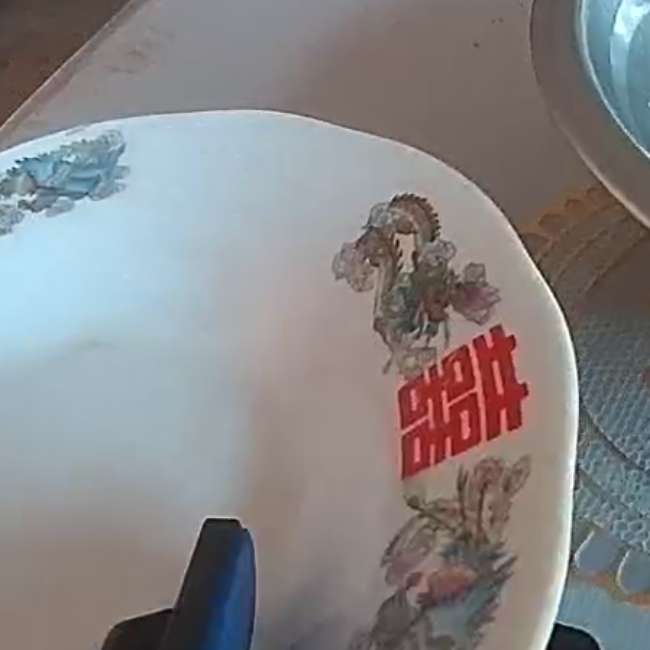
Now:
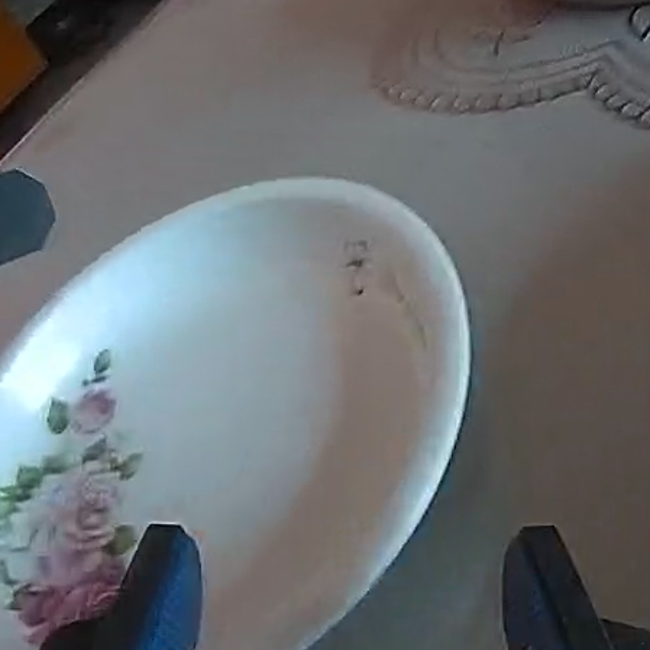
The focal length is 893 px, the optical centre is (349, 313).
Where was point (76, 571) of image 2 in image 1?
out of view
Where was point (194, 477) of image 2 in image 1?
out of view
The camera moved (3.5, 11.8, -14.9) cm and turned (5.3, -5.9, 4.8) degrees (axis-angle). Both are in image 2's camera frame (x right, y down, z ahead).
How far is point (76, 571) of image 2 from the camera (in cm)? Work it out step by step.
Match in image 1: out of view, so can't triangulate
Estimated depth: about 21.2 cm
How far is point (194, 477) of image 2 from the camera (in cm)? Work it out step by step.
Match in image 1: out of view, so can't triangulate
Estimated depth: about 21.9 cm
